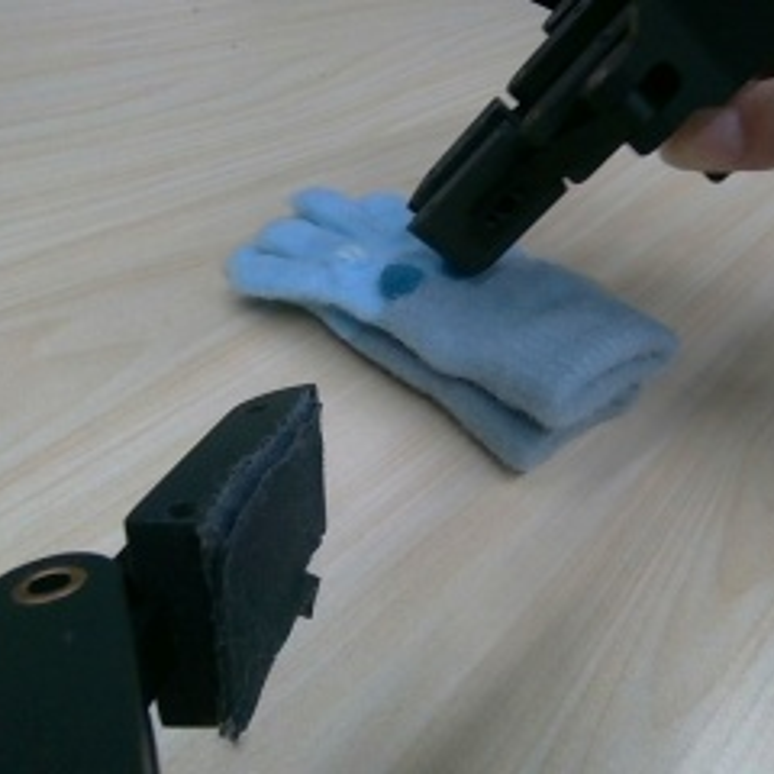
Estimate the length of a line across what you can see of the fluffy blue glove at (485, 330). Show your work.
Real span: about 13.0 cm
Opposite edges: (293, 205), (615, 415)
Apparent span = sqrt((615 - 293)^2 + (415 - 205)^2) = 384 px
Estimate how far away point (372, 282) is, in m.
0.20
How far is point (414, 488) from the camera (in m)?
0.18
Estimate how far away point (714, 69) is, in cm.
13.4
